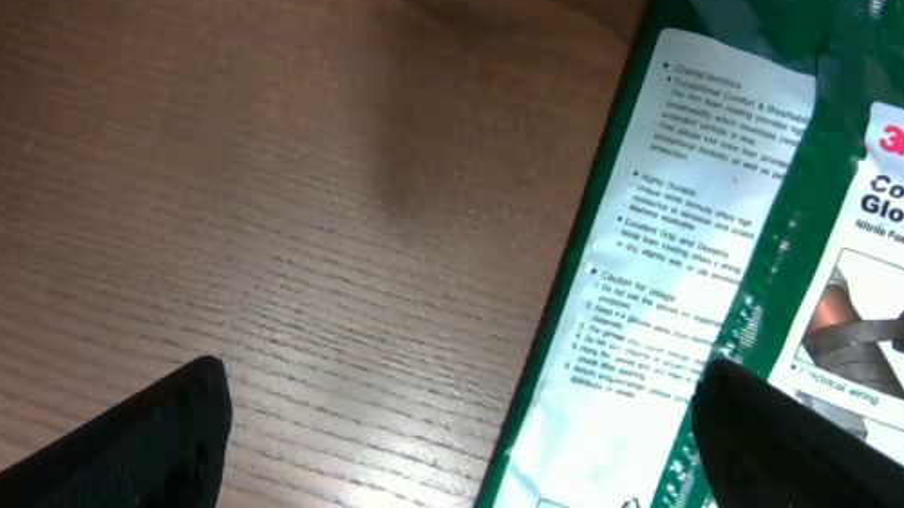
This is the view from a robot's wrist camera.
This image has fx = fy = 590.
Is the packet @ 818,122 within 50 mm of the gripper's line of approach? no
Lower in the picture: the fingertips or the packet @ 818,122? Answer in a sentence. In the picture, the fingertips appear lower than the packet @ 818,122.
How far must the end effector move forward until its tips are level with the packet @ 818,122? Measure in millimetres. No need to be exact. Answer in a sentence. The along-axis distance from the fingertips to the packet @ 818,122 works out to 97 mm.
